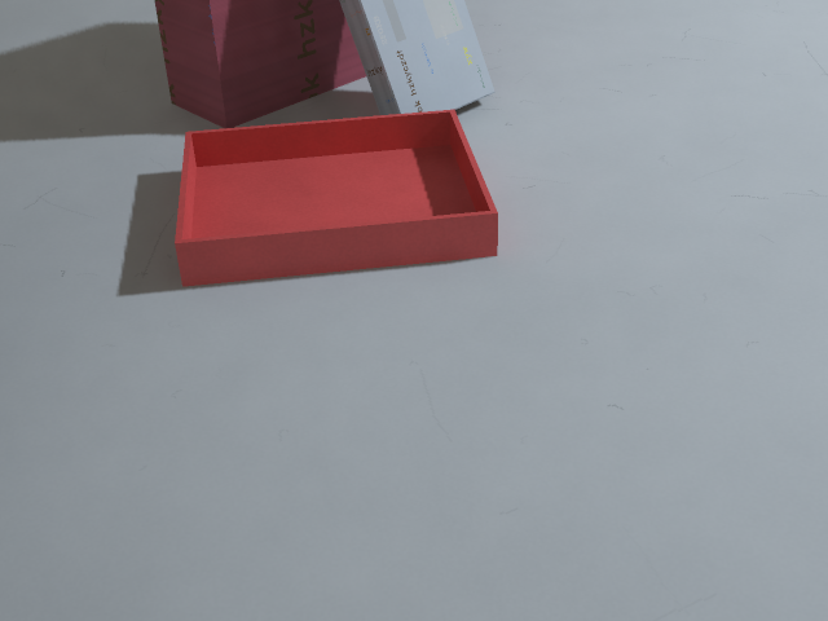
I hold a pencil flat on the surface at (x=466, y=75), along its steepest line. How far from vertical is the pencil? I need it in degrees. 26
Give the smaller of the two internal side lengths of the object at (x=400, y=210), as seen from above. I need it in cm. 6.2
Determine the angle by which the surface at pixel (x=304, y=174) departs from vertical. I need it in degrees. 90
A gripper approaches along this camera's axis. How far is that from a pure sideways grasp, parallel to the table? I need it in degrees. 34
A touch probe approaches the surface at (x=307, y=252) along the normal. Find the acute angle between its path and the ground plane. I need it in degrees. 0
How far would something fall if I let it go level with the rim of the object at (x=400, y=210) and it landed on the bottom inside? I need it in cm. 1.1
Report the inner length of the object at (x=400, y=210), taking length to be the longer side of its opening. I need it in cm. 7.5
